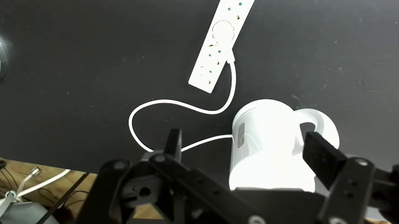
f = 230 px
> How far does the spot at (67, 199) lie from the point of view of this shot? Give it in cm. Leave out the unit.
214.1
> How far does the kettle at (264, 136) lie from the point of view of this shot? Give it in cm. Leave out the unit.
35.3
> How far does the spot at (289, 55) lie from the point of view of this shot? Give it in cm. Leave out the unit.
41.9
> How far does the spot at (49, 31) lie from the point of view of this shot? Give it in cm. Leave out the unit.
49.1
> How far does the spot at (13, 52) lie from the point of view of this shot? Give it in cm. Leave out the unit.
53.3
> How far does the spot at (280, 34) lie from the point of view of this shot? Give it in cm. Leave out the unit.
40.6
